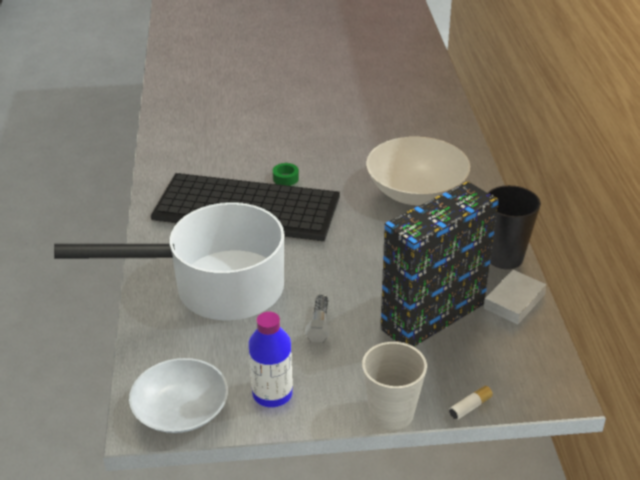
Question: Need depth of the box at x=436, y=263 from the camera. Measure in meters. Reply in plain English.
Answer: From the lens, the box at x=436, y=263 is about 1.32 m away.

Question: Give me the range from the camera to the bowl at x=178, y=395. Measure in meters. Reply in plain English.
Answer: The camera sees the bowl at x=178, y=395 at a depth of 1.31 m.

Question: Estimate the camera's range to the surface at x=305, y=145. Measure in meters. Reply in plain English.
Answer: From the lens, the surface at x=305, y=145 is about 1.81 m away.

